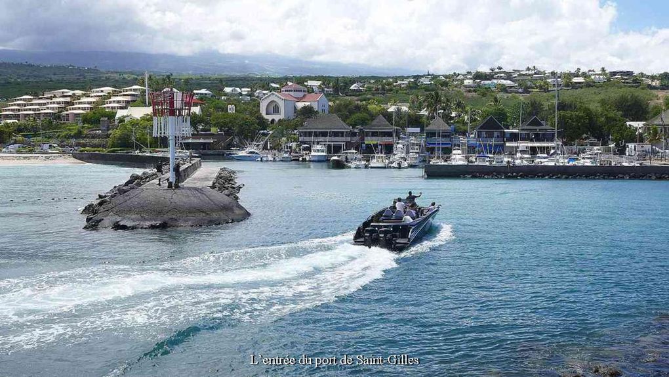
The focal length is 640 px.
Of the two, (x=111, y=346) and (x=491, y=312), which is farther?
(x=491, y=312)

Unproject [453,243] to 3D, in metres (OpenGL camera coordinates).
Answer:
(5.92, -2.76, -31.95)

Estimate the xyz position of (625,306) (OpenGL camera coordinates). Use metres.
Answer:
(9.62, -3.89, -21.23)

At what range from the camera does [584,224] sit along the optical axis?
3884cm

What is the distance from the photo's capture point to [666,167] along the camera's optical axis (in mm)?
75438

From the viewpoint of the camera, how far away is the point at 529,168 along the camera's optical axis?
3086 inches

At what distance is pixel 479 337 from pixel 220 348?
7.18 metres

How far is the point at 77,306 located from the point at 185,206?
56.8 feet

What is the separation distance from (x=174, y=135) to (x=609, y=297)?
27.7 metres

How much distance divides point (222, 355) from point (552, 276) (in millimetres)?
14343

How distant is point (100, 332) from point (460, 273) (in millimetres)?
13955

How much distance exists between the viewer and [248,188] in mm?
60125

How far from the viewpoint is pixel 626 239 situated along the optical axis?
3350 centimetres

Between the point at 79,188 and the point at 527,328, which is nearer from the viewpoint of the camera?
the point at 527,328

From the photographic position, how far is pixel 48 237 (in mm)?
31922

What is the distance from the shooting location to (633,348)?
17.4m

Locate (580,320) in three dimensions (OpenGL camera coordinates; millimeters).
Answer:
(7520, -4026, -19656)

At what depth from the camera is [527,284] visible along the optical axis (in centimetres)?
2383

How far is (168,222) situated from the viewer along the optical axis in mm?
34625

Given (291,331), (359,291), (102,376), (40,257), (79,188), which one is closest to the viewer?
(102,376)

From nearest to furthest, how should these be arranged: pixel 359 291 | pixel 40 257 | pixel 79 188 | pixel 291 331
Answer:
pixel 291 331, pixel 359 291, pixel 40 257, pixel 79 188

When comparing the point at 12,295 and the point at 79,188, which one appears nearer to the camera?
the point at 12,295

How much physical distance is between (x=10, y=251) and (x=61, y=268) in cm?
519
